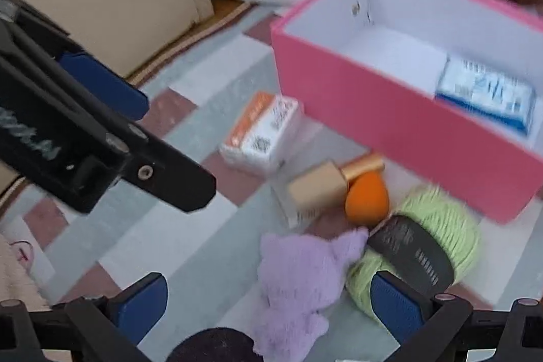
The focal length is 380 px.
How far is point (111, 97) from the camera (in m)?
0.169
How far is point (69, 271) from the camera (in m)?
0.342
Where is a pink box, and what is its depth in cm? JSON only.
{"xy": [404, 140], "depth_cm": 32.8}
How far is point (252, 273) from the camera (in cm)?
32.7
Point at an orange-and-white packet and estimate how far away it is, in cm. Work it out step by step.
Pixel: (266, 134)
Edges: (240, 169), (290, 98)
Size in the image = √((290 - 240)² + (169 - 98)²) = 87 px
True size ≈ 9.0 cm
Distance from the camera = focal length × true size / size in the image = 380 × 9.0 / 87 = 39.3 cm
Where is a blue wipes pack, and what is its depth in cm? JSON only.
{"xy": [483, 93], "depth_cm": 37.0}
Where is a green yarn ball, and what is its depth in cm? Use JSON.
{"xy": [425, 246], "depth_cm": 24.9}
